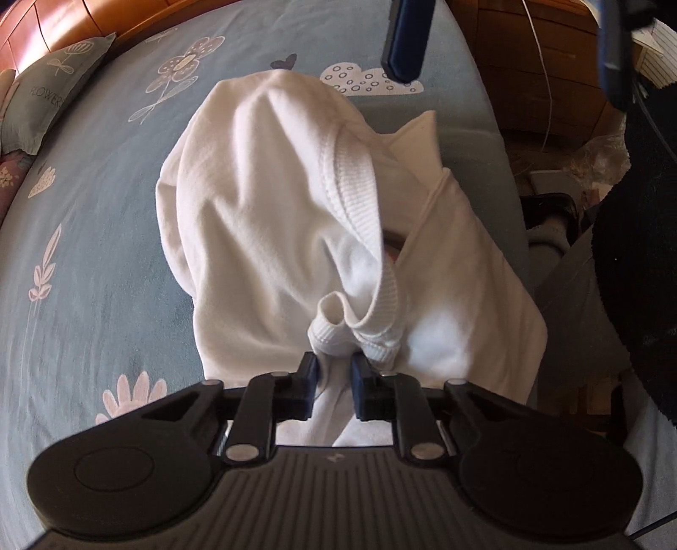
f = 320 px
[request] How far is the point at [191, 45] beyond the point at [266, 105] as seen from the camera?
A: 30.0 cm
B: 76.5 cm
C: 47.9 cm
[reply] A: 30.0 cm
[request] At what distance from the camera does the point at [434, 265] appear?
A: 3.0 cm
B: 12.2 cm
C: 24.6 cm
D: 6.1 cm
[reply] B: 12.2 cm
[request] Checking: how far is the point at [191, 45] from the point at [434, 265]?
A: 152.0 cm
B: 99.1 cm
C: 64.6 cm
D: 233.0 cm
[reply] C: 64.6 cm
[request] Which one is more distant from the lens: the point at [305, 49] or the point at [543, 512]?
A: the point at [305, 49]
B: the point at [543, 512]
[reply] A: the point at [305, 49]
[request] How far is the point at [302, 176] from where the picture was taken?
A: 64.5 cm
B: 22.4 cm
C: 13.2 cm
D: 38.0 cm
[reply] C: 13.2 cm
